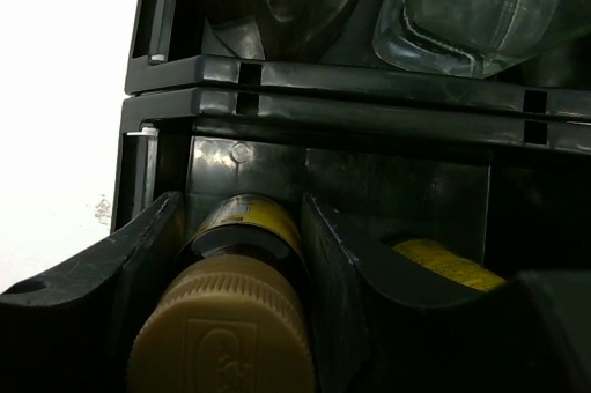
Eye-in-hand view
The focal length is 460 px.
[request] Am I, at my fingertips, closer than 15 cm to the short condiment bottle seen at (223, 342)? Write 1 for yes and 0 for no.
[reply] 1
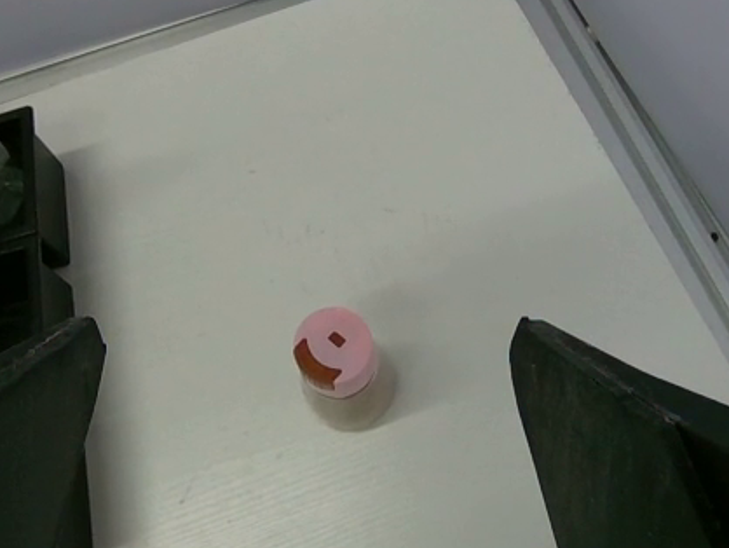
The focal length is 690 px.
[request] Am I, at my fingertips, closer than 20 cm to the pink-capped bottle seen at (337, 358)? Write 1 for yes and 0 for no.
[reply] 0
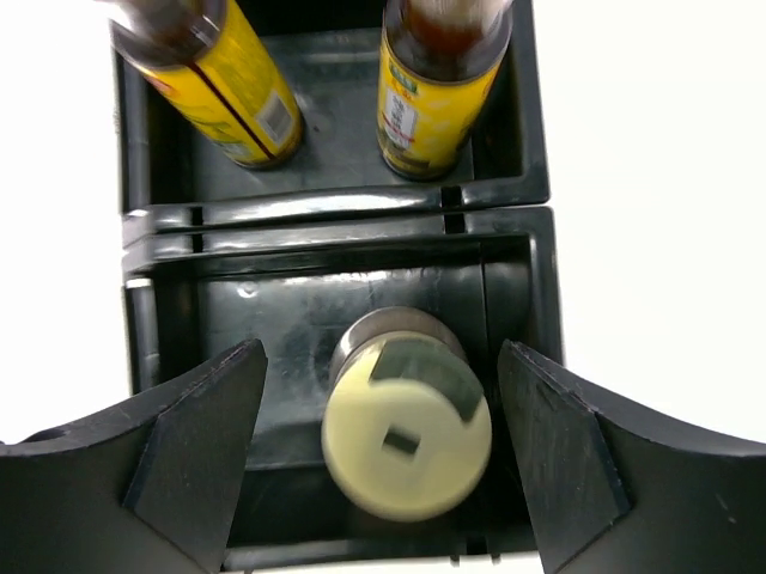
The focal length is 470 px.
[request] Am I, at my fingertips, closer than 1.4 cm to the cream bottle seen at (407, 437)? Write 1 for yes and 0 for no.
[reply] 0
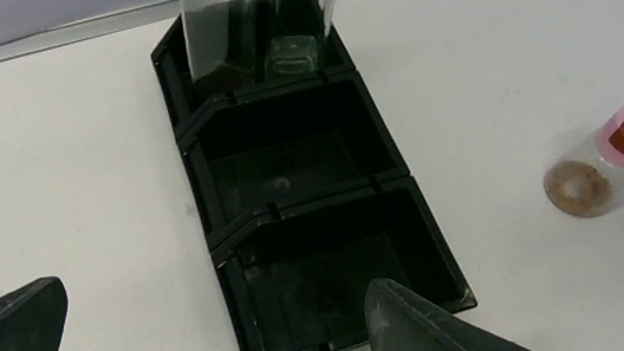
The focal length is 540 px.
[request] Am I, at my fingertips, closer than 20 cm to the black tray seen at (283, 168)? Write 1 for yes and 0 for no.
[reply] 0
